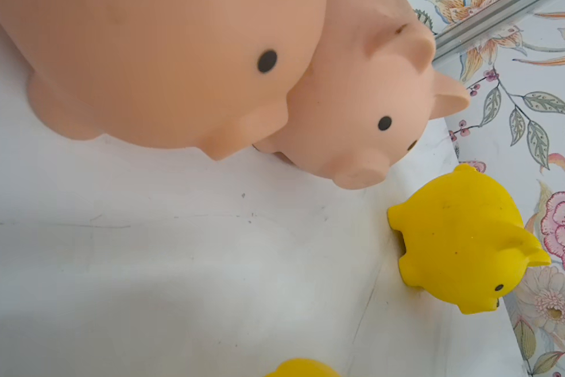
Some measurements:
Question: Not the length, the width: how wide is the yellow piggy bank located at 472,250? Round it.
Answer: 11 centimetres.

Question: What is the true 3D distance from the yellow piggy bank located at 472,250 to the pink piggy bank located at 369,92? Round it.
Answer: 18 centimetres.

Question: Which one is farther, camera-wise: the yellow piggy bank located at 472,250 or the pink piggy bank located at 369,92?
Answer: The yellow piggy bank.

